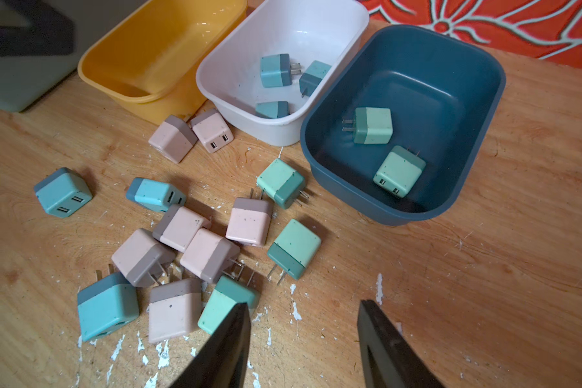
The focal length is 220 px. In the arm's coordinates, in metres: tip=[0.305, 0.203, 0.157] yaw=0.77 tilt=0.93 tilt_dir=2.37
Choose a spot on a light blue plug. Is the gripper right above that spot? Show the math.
Light blue plug: at (154, 194)
Going straight down, the gripper lands at: (310, 310)
Error right in the picture ≈ -0.171 m
Error up in the picture ≈ 0.104 m
Picture right, in the arm's axes = (cos(yaw), sin(yaw)) = (cos(0.77), sin(0.77)) = (0.718, 0.696)
Picture up, in the arm's axes = (-sin(yaw), cos(yaw)) = (-0.696, 0.718)
Move = error right * picture right + error up * picture up = -0.171 * (0.718, 0.696) + 0.104 * (-0.696, 0.718) = (-0.195, -0.044) m
Target = tip + move = (0.305, 0.203) + (-0.195, -0.044) = (0.110, 0.159) m
Length of the move = sqrt((-0.195)^2 + (-0.044)^2) = 0.200 m
Lined up (within 0.02 m)? 0.200 >= 0.02, so no
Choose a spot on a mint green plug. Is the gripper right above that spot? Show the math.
Mint green plug: at (399, 171)
Going straight down, the gripper lands at: (310, 310)
Error right in the picture ≈ 0.104 m
Error up in the picture ≈ 0.132 m
Picture right, in the arm's axes = (cos(yaw), sin(yaw)) = (cos(0.77), sin(0.77)) = (0.718, 0.696)
Picture up, in the arm's axes = (-sin(yaw), cos(yaw)) = (-0.696, 0.718)
Move = error right * picture right + error up * picture up = 0.104 * (0.718, 0.696) + 0.132 * (-0.696, 0.718) = (-0.017, 0.167) m
Target = tip + move = (0.305, 0.203) + (-0.017, 0.167) = (0.288, 0.370) m
Length of the move = sqrt((-0.017)^2 + 0.167^2) = 0.168 m
Lined up (within 0.02 m)? 0.168 >= 0.02, so no
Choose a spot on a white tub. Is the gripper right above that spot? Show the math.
White tub: at (313, 30)
Going straight down, the gripper lands at: (310, 310)
Error right in the picture ≈ 0.010 m
Error up in the picture ≈ 0.415 m
Picture right, in the arm's axes = (cos(yaw), sin(yaw)) = (cos(0.77), sin(0.77)) = (0.718, 0.696)
Picture up, in the arm's axes = (-sin(yaw), cos(yaw)) = (-0.696, 0.718)
Move = error right * picture right + error up * picture up = 0.010 * (0.718, 0.696) + 0.415 * (-0.696, 0.718) = (-0.282, 0.305) m
Target = tip + move = (0.305, 0.203) + (-0.282, 0.305) = (0.023, 0.508) m
Length of the move = sqrt((-0.282)^2 + 0.305^2) = 0.415 m
Lined up (within 0.02 m)? 0.415 >= 0.02, so no
